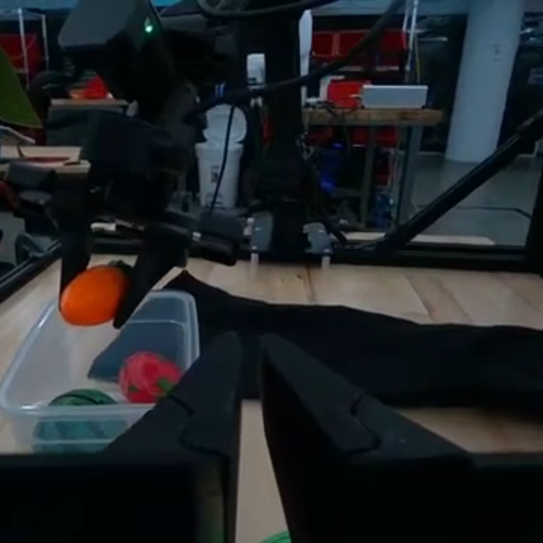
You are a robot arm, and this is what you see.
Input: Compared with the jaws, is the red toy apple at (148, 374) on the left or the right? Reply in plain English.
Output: The red toy apple at (148, 374)? left.
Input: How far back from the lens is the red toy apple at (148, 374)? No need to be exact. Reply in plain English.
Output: Around 40 cm.
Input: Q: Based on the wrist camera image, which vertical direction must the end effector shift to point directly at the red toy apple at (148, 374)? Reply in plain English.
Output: Shift down.
